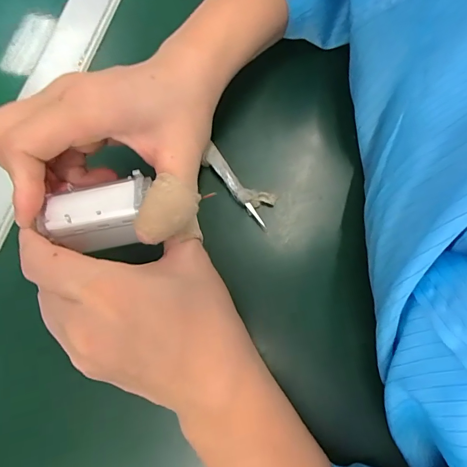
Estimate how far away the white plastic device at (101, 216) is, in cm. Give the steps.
Edges: (37, 217), (151, 183)
True span ≈ 6.2 cm
Span in pixels = √((151 − 37)² + (217 − 183)²) = 119 px
Focal length ≈ 370 px
Distance = focal length × true span / span in pixels = 370 × 6.2 / 119 = 19.3 cm
